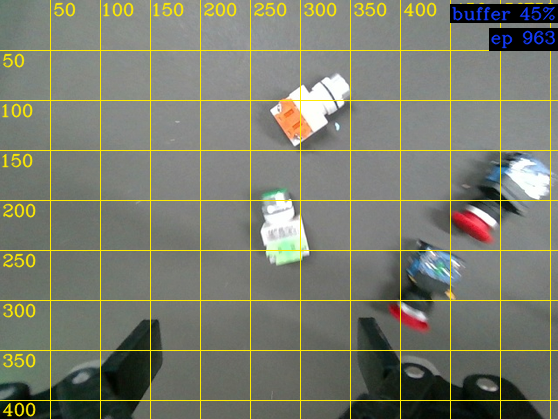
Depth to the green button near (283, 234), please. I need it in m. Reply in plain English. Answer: I'd estimate 0.29 m.
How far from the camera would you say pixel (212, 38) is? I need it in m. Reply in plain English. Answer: The camera is 0.29 m from pixel (212, 38).
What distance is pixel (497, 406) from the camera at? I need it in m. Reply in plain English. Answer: Maybe 0.09 m.
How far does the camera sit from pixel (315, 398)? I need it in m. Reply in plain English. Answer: Roughly 0.36 m from the viewpoint.
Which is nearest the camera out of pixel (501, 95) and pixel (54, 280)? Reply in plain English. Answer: Should be pixel (501, 95).
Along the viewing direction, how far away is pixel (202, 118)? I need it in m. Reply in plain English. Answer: It's about 0.31 m away.
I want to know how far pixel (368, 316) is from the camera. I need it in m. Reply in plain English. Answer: Its depth is about 0.34 m.
